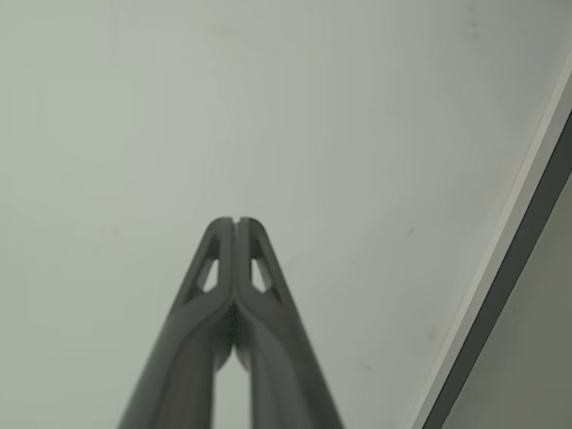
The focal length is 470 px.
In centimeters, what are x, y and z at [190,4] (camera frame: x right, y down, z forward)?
(-10.3, -22.5, 47.3)

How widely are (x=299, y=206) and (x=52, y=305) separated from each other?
0.397m

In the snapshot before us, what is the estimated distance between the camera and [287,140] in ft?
1.861

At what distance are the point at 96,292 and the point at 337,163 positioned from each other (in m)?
0.393

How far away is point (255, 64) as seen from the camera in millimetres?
515

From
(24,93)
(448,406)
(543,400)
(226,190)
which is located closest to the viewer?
(24,93)

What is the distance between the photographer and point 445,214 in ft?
2.147

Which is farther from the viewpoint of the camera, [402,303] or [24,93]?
[402,303]

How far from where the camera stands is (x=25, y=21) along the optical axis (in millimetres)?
457

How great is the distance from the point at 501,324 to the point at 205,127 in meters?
0.579

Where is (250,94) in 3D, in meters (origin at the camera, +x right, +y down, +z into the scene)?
(-0.045, -0.141, 0.531)

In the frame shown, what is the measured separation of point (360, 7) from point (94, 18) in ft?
0.946

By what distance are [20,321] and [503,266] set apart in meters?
0.731

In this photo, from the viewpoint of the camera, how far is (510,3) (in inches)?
20.48

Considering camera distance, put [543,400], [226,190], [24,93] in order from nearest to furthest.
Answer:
1. [24,93]
2. [226,190]
3. [543,400]

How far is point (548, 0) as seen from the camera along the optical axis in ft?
1.726

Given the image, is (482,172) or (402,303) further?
(402,303)

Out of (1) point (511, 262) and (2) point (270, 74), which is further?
(1) point (511, 262)

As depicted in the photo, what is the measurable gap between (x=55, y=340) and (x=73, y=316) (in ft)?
0.202

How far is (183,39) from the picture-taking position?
0.490 metres

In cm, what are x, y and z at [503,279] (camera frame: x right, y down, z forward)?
(32.3, 9.7, 72.0)

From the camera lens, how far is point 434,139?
59.3 cm

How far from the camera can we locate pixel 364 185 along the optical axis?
614 mm
